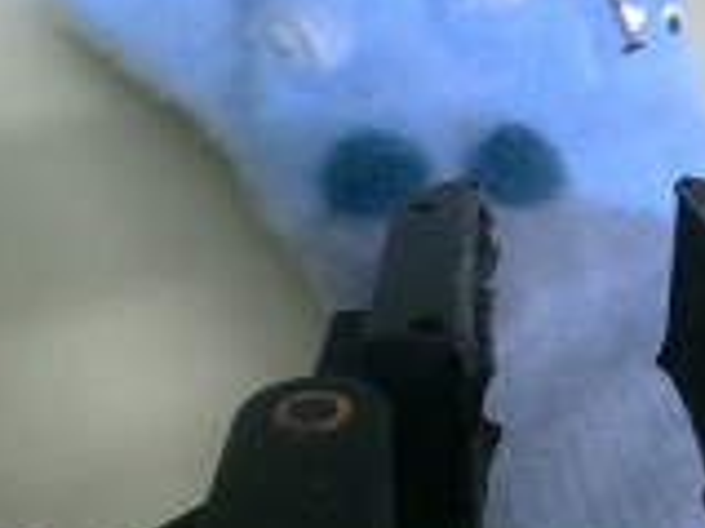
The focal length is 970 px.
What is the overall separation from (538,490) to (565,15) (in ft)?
0.226

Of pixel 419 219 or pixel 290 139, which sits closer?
pixel 419 219

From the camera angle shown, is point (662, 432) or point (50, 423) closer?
point (662, 432)

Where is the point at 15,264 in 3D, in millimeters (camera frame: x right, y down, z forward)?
(-48, 0, 148)

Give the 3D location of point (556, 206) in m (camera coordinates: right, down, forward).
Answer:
(0.029, -0.008, 0.134)

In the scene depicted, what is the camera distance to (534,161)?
0.135 meters

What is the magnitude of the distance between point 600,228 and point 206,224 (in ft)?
0.200

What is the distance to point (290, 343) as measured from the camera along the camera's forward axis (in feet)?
0.518

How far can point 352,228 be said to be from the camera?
126mm

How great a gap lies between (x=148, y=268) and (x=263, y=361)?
0.075 ft

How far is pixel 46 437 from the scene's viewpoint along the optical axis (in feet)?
0.492

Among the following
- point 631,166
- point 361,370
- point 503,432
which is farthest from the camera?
point 631,166

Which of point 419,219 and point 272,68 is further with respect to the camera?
point 272,68

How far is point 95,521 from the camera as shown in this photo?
15.2cm

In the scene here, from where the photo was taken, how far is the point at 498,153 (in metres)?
0.134

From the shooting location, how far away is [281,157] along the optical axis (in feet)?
0.424

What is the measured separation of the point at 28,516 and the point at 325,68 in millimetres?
78

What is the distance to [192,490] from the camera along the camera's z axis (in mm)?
155

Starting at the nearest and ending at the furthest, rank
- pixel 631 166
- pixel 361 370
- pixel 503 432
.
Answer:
pixel 361 370, pixel 503 432, pixel 631 166

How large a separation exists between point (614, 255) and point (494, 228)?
0.018m

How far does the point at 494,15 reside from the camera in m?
0.137

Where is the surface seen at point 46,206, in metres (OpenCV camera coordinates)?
(-0.044, -0.009, 0.149)
